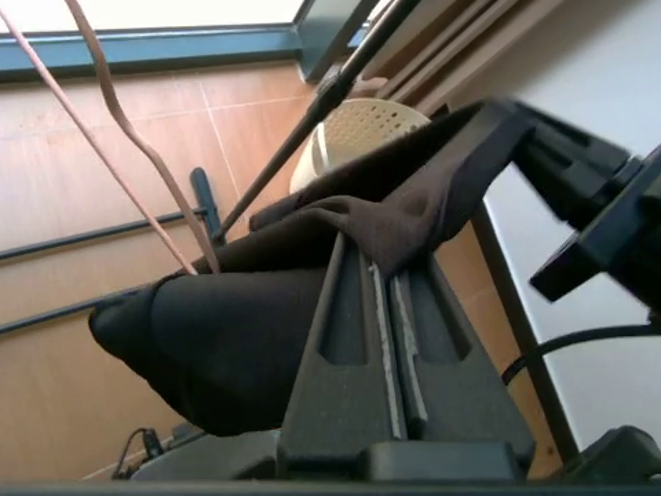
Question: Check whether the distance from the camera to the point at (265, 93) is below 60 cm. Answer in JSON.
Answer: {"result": false}

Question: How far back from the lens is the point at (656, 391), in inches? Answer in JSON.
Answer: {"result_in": 48.5}

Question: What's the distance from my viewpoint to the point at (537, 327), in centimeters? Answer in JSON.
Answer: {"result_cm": 152.7}

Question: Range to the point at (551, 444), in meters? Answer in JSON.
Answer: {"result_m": 1.575}

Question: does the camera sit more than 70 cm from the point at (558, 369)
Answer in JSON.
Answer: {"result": true}

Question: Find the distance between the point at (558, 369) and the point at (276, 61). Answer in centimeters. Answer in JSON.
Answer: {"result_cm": 139.3}

